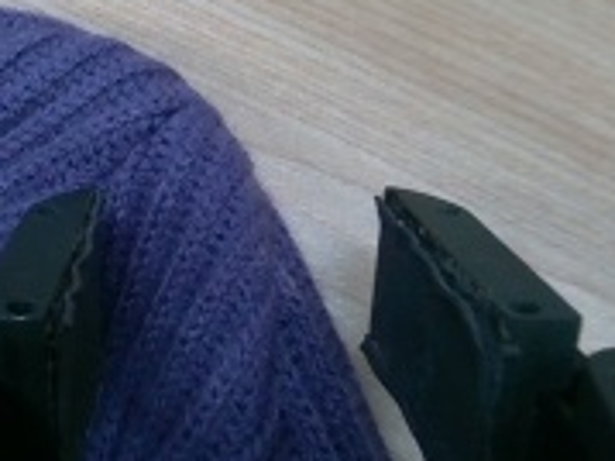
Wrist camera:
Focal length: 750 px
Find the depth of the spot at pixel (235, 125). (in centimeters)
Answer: 12.7 cm
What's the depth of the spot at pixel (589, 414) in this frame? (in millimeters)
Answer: 70 mm
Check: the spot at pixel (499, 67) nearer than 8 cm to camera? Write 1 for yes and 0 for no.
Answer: 0
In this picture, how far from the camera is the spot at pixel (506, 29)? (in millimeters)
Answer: 135 mm
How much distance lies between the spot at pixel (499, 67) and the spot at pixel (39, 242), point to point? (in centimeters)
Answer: 8.7 cm
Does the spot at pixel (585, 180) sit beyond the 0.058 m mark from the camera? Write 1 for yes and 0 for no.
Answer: 1
